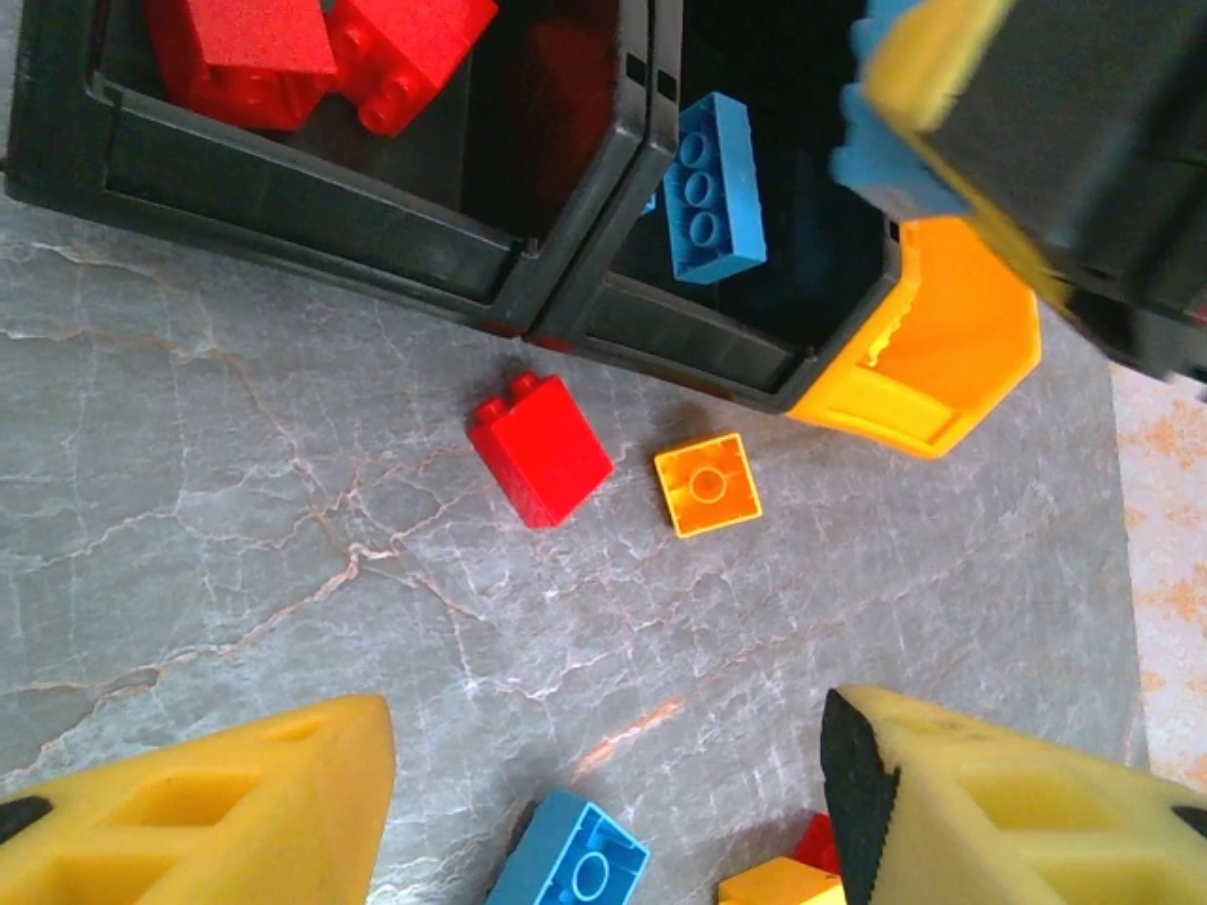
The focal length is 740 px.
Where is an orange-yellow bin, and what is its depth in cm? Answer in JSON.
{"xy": [934, 361], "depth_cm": 35.7}
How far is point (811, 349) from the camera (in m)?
0.270
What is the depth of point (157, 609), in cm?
17.3
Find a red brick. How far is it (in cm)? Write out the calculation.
Location: (538, 447)
Edge pixels: (506, 396), (579, 505)
Size in the image = √((579 − 506)² + (505 − 396)²) = 131 px
Actual size ≈ 4.2 cm
Distance = focal length × actual size / size in the image = 740 × 4.2 / 131 = 23.7 cm
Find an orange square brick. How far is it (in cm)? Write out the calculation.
Location: (706, 485)
Edge pixels: (696, 443), (720, 529)
Size in the image = √((720 − 696)² + (529 − 443)²) = 89 px
Actual size ≈ 3.2 cm
Distance = focal length × actual size / size in the image = 740 × 3.2 / 89 = 26.6 cm
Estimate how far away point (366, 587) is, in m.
0.205
